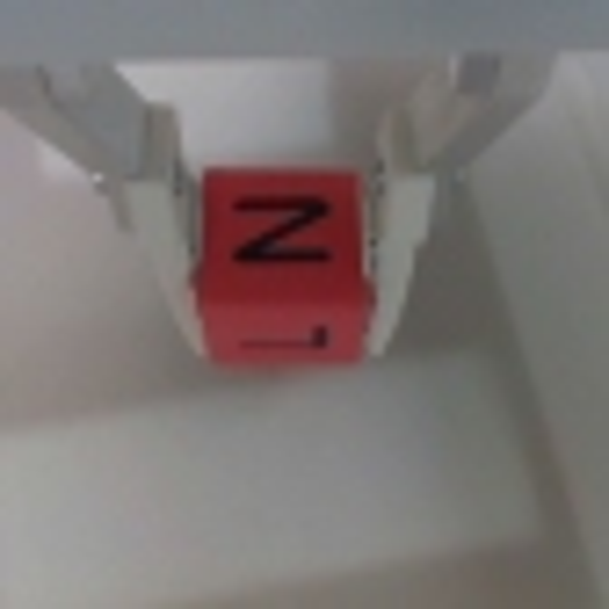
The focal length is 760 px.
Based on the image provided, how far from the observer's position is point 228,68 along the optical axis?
0.849ft

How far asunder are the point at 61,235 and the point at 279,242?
86 mm

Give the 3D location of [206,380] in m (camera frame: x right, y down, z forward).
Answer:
(-0.029, 0.021, 0.214)

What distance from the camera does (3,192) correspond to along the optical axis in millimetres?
238

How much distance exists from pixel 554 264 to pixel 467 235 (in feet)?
0.088

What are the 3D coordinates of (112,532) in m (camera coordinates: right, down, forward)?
(-0.051, 0.059, 0.198)

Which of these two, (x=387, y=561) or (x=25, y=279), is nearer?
(x=387, y=561)

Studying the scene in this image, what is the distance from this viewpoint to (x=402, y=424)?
209 mm

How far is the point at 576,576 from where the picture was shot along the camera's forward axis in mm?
193

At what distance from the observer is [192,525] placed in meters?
0.198

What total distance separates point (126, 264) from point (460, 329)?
0.100 metres

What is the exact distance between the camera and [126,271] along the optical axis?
0.227 meters

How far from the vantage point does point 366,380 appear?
21.4cm

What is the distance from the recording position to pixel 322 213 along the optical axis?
0.183 m

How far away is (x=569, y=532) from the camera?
19.7 cm

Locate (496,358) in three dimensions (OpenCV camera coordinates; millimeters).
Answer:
(52, 15, 216)

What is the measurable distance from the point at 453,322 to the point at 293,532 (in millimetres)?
74

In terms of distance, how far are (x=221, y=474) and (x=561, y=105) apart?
15.9cm

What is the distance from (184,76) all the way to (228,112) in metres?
0.021

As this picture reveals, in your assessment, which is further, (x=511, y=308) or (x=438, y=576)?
(x=511, y=308)
